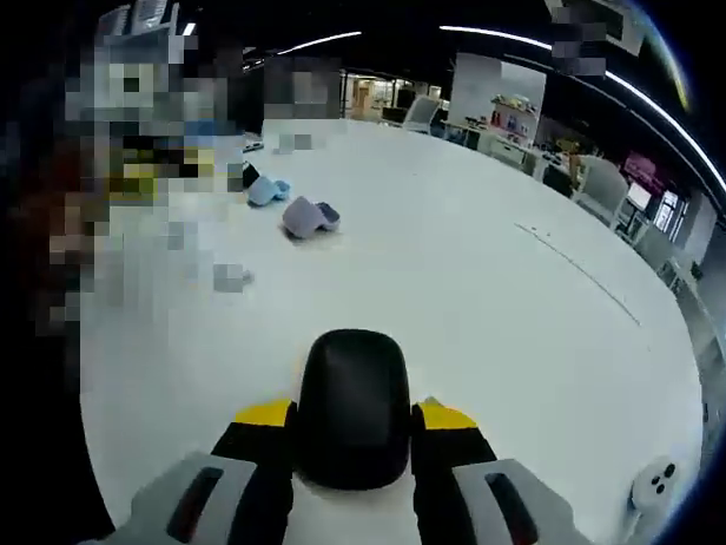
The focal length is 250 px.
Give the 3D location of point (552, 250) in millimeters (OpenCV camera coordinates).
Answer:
(297, -39, 308)

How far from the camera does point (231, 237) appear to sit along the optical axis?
0.25 m

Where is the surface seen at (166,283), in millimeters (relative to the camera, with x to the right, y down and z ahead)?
(-190, 8, 187)

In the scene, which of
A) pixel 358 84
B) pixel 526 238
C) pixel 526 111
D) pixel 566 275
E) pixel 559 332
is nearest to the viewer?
pixel 559 332

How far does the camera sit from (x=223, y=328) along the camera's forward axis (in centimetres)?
16.1

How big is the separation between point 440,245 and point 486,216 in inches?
5.92

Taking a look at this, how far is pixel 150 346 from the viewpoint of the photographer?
136mm

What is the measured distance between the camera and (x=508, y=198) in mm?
451

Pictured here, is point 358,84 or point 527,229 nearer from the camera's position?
point 527,229

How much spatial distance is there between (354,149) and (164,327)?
23.03 inches

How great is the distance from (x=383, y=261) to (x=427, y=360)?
0.11 m

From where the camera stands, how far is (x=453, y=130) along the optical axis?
3416mm

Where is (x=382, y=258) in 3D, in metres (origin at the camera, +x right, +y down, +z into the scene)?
(0.019, -0.013, 0.240)

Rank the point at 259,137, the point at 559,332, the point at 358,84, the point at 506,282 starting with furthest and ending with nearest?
the point at 358,84
the point at 259,137
the point at 506,282
the point at 559,332

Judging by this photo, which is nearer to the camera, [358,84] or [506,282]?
[506,282]

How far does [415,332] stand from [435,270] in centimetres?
8.0

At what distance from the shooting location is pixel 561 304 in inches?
8.53

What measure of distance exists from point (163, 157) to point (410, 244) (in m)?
0.27

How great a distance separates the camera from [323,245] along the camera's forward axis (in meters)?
0.25

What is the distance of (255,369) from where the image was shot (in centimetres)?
14.1

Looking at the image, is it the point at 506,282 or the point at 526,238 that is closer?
the point at 506,282

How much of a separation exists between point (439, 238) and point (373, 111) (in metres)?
5.55

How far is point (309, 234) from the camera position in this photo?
254mm
